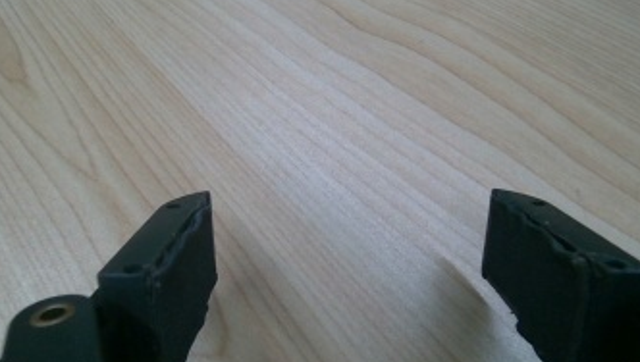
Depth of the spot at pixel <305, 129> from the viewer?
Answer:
5.3 in.
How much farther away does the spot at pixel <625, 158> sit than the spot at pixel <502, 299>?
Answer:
1.3 in.
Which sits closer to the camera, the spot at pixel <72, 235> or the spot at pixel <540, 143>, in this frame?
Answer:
The spot at pixel <72, 235>.
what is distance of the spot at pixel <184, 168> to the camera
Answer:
5.0 in.
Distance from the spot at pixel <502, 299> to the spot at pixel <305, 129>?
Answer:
3.0 in.
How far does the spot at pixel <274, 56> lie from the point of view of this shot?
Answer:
6.0 in.
